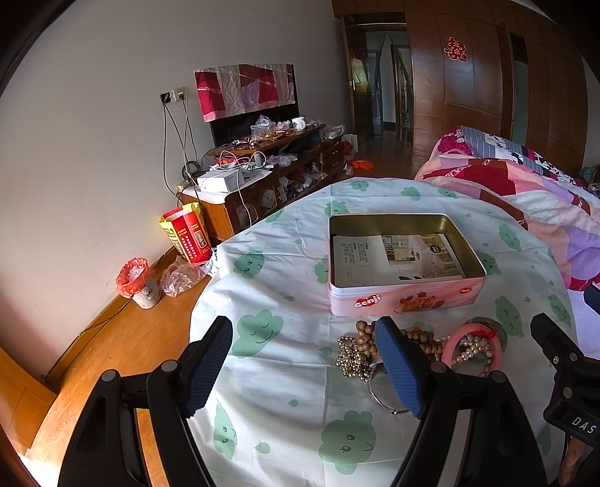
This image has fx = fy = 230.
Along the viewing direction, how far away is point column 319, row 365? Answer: Maybe 8.3 in.
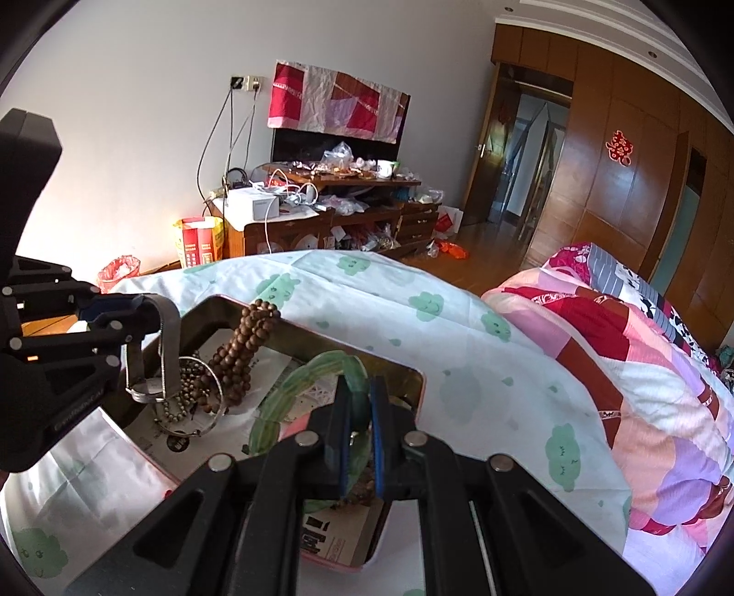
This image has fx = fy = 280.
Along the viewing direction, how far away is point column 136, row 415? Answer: Maybe 6.3 in.
